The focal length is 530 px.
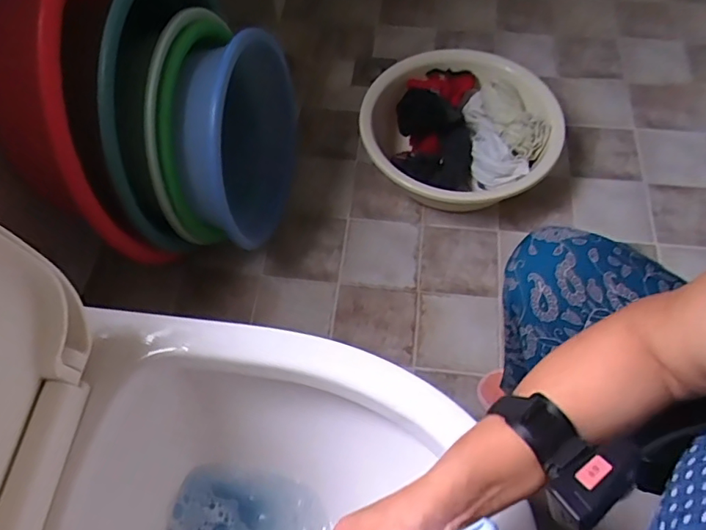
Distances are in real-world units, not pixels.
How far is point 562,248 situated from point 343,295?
0.525 metres

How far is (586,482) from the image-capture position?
358 millimetres

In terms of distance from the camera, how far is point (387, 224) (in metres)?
1.060

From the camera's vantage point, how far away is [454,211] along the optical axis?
3.463 ft

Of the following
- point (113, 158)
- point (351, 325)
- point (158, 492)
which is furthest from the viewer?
point (351, 325)

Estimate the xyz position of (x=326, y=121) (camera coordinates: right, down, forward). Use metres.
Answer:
(-0.060, -0.321, 1.188)

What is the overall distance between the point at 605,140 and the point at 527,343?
776mm

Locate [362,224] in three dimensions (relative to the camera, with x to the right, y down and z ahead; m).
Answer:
(0.018, -0.080, 1.059)

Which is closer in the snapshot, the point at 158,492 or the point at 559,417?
the point at 559,417

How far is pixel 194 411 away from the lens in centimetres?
61.7

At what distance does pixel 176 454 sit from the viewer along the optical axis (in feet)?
2.037

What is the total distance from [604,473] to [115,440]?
1.607 ft

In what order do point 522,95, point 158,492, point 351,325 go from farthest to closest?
point 522,95 → point 351,325 → point 158,492

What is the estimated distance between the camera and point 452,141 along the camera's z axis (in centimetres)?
105.2

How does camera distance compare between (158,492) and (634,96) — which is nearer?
(158,492)

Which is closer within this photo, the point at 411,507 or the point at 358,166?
the point at 411,507

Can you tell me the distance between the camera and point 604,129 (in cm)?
115.4

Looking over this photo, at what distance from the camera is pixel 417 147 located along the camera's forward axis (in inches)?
42.43

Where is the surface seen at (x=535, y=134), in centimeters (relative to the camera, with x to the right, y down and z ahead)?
(34.6, -24.7, 100.7)

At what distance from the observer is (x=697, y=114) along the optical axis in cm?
118.7

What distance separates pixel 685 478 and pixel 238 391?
1.463ft

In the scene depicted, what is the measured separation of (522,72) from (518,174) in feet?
0.826

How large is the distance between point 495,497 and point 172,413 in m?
0.387
